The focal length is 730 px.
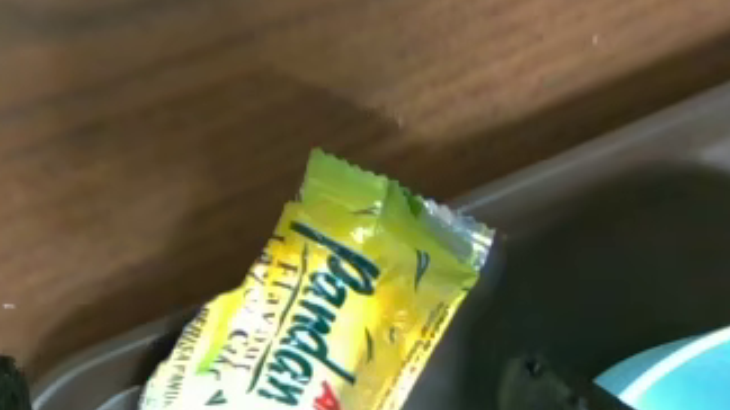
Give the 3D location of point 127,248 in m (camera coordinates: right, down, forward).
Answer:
(-0.063, 0.012, 0.189)

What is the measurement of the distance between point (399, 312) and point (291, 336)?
2.4cm

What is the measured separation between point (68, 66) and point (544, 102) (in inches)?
5.10

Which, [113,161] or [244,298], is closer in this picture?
[244,298]

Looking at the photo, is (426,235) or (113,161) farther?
(113,161)

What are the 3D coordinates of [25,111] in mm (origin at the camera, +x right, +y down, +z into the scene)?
(-93, -25, 189)

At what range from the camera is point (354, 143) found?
0.20m

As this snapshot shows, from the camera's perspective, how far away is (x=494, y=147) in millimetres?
200

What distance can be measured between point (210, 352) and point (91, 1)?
0.337ft

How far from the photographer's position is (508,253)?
19.6 centimetres

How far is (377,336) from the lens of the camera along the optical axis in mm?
160

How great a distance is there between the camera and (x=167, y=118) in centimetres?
19.2

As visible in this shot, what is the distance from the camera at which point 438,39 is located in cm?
20.0

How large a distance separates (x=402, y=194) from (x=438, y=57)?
0.183ft

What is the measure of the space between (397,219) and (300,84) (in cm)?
5.7

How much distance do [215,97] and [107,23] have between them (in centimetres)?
3.7

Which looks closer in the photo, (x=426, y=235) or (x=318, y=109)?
(x=426, y=235)

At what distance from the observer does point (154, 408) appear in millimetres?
169

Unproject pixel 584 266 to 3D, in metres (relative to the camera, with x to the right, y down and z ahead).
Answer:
(0.055, 0.015, 0.198)

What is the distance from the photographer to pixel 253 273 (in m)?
0.16

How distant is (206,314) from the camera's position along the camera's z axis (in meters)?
0.16
